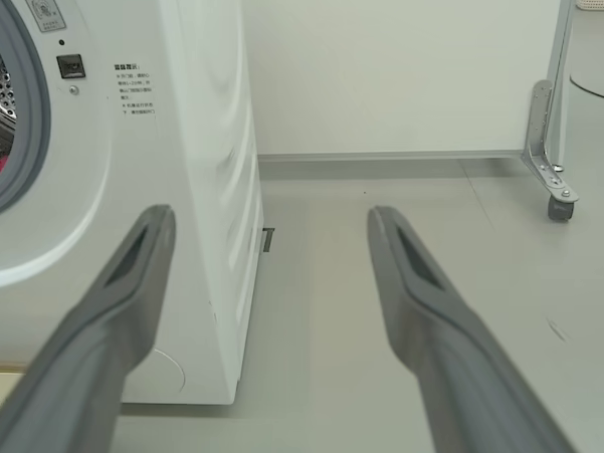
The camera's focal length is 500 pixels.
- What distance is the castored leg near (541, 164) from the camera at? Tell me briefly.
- 1.091 meters or so.
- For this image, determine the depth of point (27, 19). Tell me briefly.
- About 0.397 meters.
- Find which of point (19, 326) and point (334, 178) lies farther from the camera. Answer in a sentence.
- It's point (334, 178).
